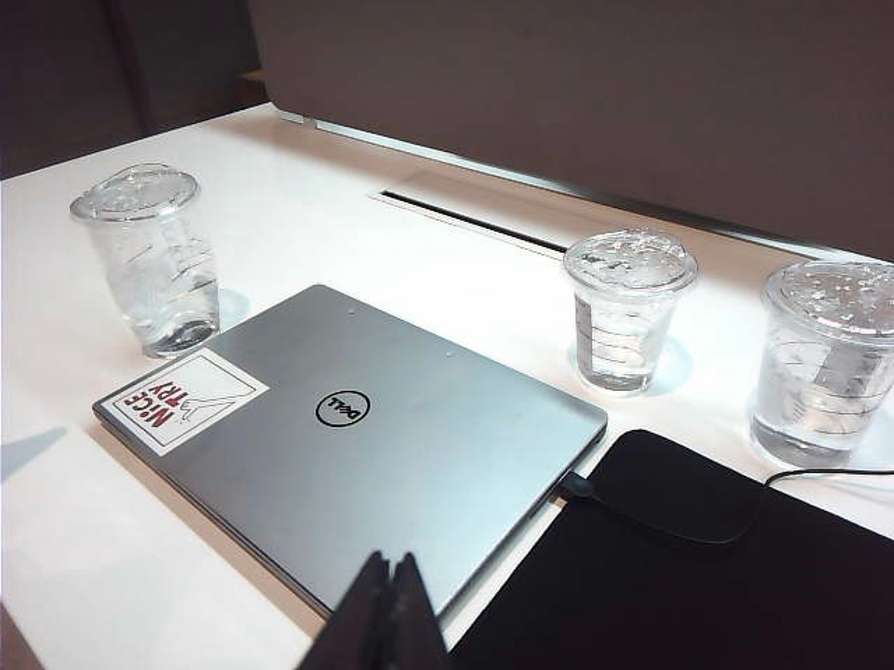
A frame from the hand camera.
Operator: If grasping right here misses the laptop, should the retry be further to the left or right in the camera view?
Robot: left
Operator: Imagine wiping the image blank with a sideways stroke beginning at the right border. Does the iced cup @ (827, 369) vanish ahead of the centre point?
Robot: yes
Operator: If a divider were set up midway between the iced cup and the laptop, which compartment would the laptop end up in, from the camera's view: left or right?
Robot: left
